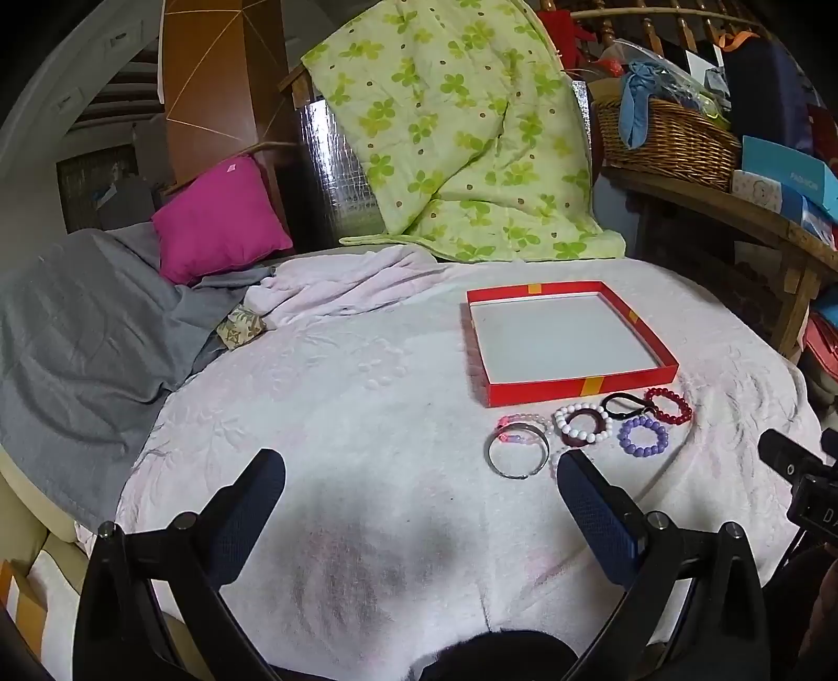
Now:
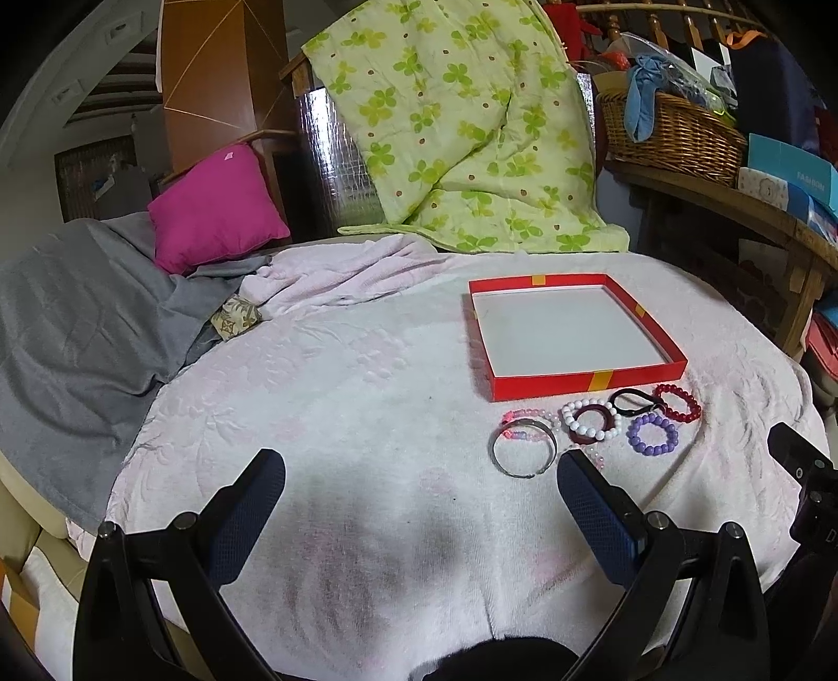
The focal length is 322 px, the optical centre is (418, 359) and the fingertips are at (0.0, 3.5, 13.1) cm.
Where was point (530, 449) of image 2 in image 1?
[524, 451]
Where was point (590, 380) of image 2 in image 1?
[582, 385]
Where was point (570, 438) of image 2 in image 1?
[562, 440]
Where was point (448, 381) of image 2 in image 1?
[445, 388]
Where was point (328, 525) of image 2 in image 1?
[332, 525]
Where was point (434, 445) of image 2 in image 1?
[432, 448]
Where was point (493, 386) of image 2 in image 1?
[489, 392]
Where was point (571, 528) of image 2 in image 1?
[564, 527]
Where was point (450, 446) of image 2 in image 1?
[447, 449]
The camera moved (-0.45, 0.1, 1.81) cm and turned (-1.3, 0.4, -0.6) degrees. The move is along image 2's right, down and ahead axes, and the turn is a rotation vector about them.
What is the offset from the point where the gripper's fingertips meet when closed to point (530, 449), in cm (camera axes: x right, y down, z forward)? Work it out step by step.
Match in image 1: (524, 451)
Lens distortion: too large to triangulate
Depth: about 28.8 cm
Right of the camera: about 10.8 cm
Down from the camera: about 8.6 cm
Offset = (right, down, depth) - fingertips = (10.8, 8.6, 28.8) - (0.0, 3.5, 13.1) = (10.8, 5.1, 15.7) cm
If I closed now, would that point be between the fingertips? no
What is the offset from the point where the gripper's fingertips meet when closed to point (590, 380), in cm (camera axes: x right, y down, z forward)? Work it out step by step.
Match in image 1: (582, 385)
Lens distortion: too large to triangulate
Depth: about 31.9 cm
Right of the camera: about 19.0 cm
Down from the camera: about 2.3 cm
Offset = (right, down, depth) - fingertips = (19.0, 2.3, 31.9) - (0.0, 3.5, 13.1) = (19.0, -1.2, 18.8) cm
If I closed now, would that point be between the fingertips? no
